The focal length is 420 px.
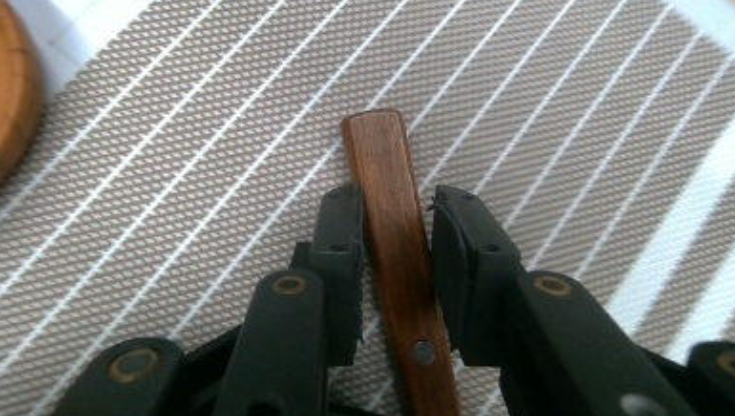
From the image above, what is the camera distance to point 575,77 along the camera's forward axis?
0.126 meters

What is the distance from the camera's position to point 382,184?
9.4 centimetres

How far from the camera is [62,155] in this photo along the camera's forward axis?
0.103m

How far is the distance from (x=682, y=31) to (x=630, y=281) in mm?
83

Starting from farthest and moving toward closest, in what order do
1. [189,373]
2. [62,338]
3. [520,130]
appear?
[520,130] > [62,338] > [189,373]

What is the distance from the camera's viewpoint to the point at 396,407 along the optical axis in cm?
10.6

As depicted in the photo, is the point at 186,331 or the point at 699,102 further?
the point at 699,102

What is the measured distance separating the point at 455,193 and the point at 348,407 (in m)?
0.059

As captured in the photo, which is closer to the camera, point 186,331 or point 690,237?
point 186,331

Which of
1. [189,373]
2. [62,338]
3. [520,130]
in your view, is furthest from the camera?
[520,130]

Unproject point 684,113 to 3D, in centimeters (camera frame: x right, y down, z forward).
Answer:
(9.9, -2.9, 13.0)

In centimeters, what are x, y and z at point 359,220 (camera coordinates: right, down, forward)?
(-0.2, 0.3, 8.4)

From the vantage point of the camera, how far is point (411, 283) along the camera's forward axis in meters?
0.092

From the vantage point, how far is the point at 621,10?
0.131 m

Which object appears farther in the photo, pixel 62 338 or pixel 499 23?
pixel 499 23

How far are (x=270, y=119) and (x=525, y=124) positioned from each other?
73mm

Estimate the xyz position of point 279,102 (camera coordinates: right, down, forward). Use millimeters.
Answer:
(-24, -29, 113)

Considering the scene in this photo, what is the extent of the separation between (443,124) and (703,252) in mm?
88

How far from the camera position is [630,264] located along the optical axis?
4.77 inches

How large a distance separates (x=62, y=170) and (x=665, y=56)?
17.7cm

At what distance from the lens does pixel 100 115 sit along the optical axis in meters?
0.106

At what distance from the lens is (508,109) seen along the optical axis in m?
0.122

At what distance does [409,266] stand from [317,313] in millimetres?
35
